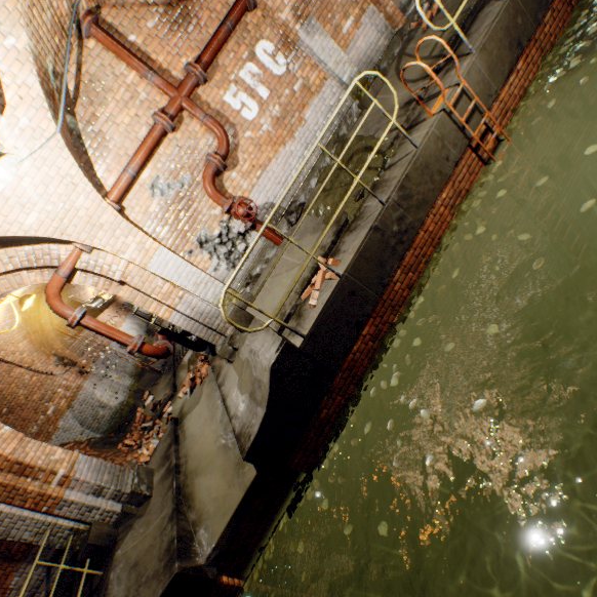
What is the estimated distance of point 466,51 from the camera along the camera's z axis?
5259 mm

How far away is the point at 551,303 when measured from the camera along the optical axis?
6410 millimetres

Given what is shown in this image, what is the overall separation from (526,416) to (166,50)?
8982 millimetres

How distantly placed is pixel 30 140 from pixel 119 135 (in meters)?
1.40

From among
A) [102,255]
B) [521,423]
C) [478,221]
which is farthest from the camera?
[521,423]

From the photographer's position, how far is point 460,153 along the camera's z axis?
5060 mm

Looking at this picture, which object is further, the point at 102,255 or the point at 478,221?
the point at 102,255

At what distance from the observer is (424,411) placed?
3866 millimetres

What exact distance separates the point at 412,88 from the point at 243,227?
13.1ft

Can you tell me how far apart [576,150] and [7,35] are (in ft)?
28.5

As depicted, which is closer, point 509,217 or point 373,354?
point 373,354

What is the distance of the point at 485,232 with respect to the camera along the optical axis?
556 cm

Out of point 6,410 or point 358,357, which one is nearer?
point 358,357

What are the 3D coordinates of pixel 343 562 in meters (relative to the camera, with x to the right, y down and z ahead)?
(0.78, 4.62, 5.68)

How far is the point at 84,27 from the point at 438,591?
10.8 metres

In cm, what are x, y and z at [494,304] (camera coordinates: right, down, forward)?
(354, 11, 587)

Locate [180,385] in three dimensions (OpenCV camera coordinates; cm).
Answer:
(-364, 268, 1013)

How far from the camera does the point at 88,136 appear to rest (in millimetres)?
5275

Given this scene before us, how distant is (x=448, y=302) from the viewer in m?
5.47

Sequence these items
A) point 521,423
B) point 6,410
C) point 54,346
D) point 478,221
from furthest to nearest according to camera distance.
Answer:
point 54,346, point 6,410, point 521,423, point 478,221

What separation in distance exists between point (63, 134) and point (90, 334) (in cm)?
1185

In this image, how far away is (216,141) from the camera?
5954mm

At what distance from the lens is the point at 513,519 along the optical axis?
554 cm
